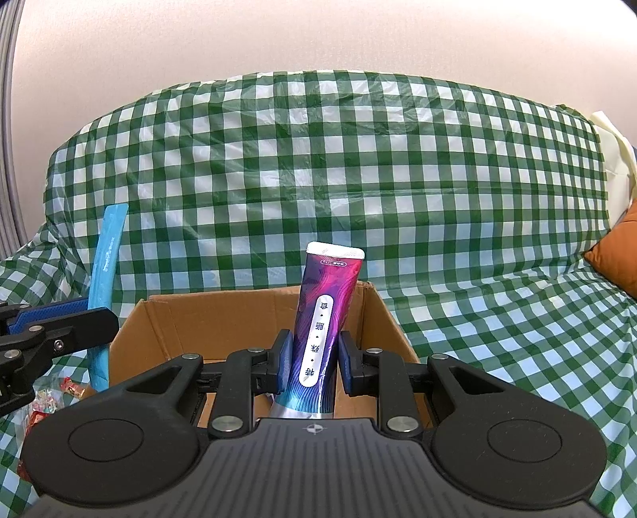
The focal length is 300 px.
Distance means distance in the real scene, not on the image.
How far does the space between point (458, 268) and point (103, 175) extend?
763 millimetres

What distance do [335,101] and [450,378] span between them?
0.541 metres

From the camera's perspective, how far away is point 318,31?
0.563 metres

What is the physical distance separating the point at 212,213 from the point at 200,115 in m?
0.193

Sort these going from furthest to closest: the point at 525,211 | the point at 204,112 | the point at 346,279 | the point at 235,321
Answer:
the point at 525,211 > the point at 204,112 > the point at 235,321 > the point at 346,279

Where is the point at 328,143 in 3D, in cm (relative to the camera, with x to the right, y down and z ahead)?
(2.4, -22.5, 51.1)

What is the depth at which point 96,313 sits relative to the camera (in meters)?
0.118

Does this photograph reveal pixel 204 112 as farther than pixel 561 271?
No

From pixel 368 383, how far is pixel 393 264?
48.5cm

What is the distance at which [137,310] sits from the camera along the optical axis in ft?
1.011

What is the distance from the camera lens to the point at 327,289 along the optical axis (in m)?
0.164

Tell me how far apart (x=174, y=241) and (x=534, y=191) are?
78.0 centimetres

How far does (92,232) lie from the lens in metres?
0.503

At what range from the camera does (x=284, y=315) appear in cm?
35.9

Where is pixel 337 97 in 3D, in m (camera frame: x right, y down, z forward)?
(0.041, -0.317, 0.494)

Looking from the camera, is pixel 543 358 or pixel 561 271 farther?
pixel 561 271

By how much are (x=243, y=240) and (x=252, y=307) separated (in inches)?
8.25

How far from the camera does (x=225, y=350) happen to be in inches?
14.70

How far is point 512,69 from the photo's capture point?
23.10 inches

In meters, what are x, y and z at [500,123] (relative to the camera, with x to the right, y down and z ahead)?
(0.413, -0.320, 0.515)

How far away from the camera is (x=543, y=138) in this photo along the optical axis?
523 millimetres

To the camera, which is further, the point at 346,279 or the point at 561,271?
the point at 561,271

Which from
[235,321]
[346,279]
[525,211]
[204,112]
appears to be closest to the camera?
[346,279]
